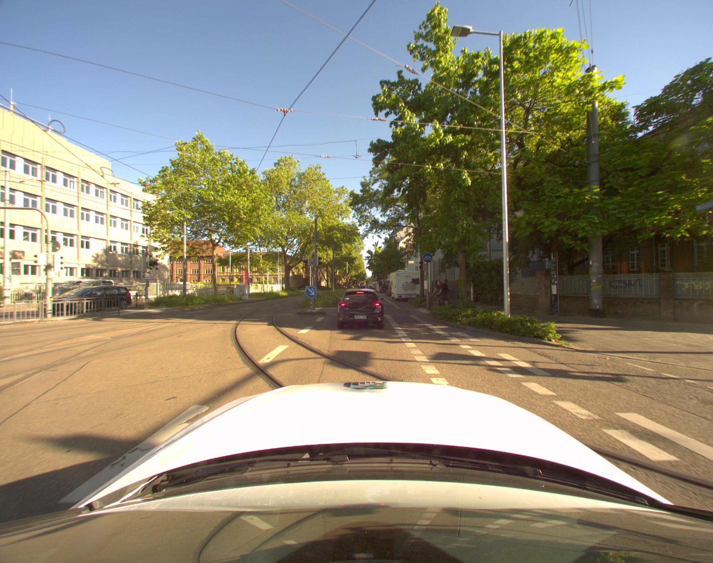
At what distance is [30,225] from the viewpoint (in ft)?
125

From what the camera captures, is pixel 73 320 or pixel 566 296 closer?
pixel 566 296

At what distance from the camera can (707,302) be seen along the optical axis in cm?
892

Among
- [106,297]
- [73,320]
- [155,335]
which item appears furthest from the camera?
[106,297]

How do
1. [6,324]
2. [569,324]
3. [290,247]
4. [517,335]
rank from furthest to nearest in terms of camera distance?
1. [290,247]
2. [6,324]
3. [569,324]
4. [517,335]

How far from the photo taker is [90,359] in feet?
19.5

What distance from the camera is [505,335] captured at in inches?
317

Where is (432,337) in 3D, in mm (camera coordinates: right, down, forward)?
(2351, 1685, 8153)

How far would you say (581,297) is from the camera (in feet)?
37.9

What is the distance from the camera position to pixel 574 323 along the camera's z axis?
970 cm

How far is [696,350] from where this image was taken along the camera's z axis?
5995 millimetres

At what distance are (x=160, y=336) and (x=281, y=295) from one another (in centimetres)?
2781

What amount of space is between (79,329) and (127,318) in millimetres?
3853

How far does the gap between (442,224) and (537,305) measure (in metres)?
6.46

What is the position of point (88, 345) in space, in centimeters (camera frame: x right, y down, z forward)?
(-735, 173, 750)

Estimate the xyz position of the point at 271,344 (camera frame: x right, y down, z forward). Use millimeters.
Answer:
(-2246, 1644, 7137)

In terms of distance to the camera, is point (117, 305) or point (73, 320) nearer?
point (73, 320)

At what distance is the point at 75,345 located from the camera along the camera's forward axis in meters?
7.49

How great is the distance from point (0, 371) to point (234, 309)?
45.0 ft

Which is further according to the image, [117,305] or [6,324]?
[117,305]

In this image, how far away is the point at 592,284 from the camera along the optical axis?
10.5 m

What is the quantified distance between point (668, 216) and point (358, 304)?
11.4 m

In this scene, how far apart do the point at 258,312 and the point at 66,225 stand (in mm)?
48497
